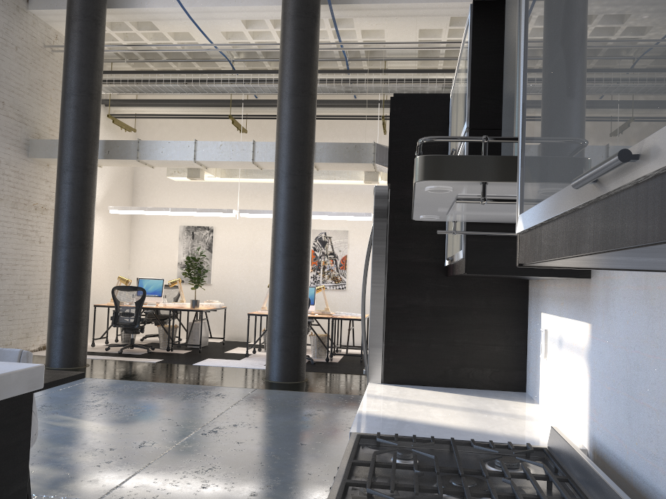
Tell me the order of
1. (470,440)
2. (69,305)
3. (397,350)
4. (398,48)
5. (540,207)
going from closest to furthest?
(540,207), (470,440), (397,350), (69,305), (398,48)

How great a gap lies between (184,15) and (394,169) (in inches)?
303

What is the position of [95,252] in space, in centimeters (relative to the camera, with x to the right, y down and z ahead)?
(-444, 6, 1160)

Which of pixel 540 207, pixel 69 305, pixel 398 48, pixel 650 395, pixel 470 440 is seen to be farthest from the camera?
pixel 398 48

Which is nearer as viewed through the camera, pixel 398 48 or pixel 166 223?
pixel 398 48

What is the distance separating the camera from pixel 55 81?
398 inches

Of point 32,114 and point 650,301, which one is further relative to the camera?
point 32,114

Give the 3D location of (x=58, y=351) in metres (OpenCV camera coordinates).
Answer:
(-3.69, 1.37, 8.32)

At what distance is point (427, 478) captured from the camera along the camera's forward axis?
152 cm

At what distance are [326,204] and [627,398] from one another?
36.8 ft

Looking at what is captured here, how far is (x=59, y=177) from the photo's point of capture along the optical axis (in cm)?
847

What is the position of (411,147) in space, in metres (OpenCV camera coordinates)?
(0.35, -0.46, 2.79)

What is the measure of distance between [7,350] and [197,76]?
29.4 ft

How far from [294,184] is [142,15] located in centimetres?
384

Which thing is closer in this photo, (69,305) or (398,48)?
(69,305)

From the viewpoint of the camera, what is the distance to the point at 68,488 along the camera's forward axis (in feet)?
12.4

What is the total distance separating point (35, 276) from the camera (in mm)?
9744

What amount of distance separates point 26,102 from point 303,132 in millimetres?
4503

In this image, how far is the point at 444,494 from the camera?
1396 millimetres

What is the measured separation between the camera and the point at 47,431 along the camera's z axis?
507 centimetres

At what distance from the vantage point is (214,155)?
9116 millimetres

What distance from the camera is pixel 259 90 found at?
10901 millimetres

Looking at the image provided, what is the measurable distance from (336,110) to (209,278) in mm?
4290
